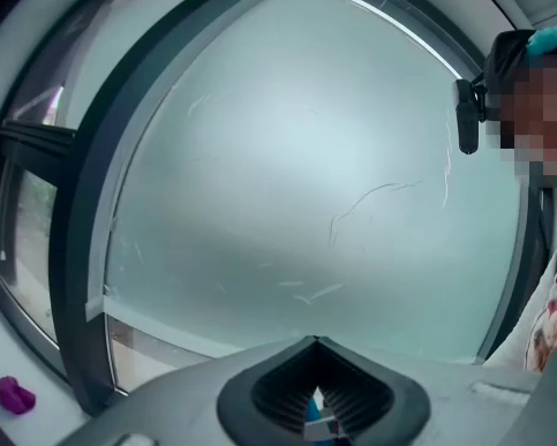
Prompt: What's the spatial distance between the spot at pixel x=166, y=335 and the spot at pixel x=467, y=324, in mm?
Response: They're about 1086 millimeters apart.

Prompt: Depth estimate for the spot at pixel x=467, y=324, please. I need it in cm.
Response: Close to 38.4 centimeters.

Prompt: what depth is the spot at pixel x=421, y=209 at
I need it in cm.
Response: I'd estimate 37.4 centimeters.

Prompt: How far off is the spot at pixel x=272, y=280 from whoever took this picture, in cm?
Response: It's 34.9 centimeters away.

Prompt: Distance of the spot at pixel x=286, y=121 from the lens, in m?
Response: Somewhere near 0.356 meters.

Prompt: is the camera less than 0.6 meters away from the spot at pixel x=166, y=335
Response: Yes

